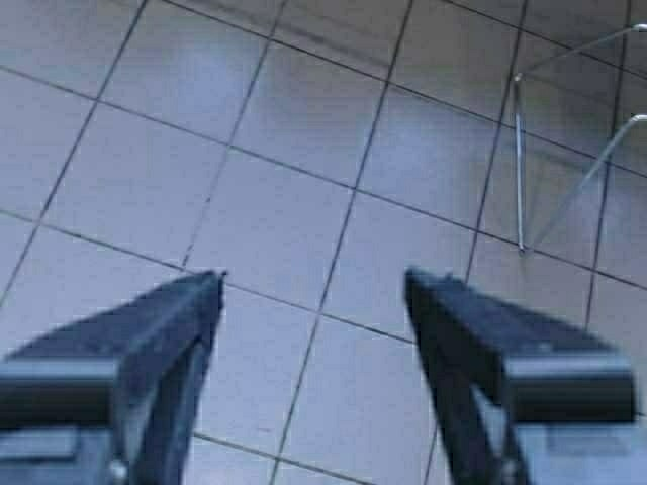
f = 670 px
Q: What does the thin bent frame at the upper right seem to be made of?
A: It seems to be made of shiny metal tubing.
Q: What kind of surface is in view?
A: It is a floor of pale grey square tiles with dark grout lines.
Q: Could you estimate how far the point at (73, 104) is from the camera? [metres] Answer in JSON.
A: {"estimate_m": 1.37}
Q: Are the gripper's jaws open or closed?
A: Open
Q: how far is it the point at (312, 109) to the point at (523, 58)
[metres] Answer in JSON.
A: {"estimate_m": 0.51}
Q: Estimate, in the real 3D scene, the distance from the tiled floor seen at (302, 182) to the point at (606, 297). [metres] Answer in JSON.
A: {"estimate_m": 0.69}
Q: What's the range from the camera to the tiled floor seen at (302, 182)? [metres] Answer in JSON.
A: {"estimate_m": 1.41}
